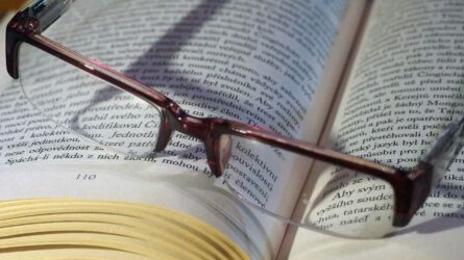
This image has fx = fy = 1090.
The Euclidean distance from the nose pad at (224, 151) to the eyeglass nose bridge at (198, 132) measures 1.0 cm.
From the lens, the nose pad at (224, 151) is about 31.2 cm away.
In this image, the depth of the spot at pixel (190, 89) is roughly 34.3 cm.
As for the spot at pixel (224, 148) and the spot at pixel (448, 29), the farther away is the spot at pixel (448, 29).
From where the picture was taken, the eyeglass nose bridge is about 31.5 cm away.
